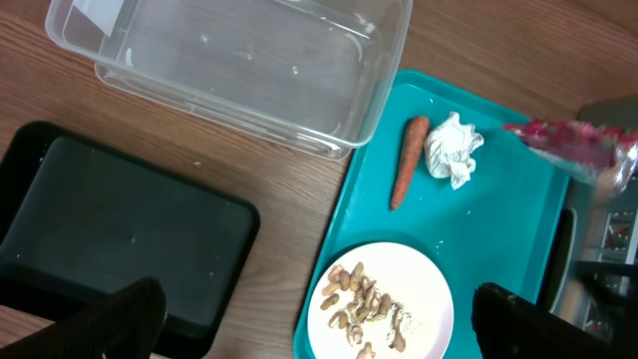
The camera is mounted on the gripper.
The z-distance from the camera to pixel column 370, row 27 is 17 inches.
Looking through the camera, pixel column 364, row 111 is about 16 inches away.
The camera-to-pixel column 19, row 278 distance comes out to 14 inches.
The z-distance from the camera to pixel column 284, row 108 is 16 inches.
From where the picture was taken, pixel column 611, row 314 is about 11 inches away.
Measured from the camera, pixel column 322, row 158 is 16 inches away.
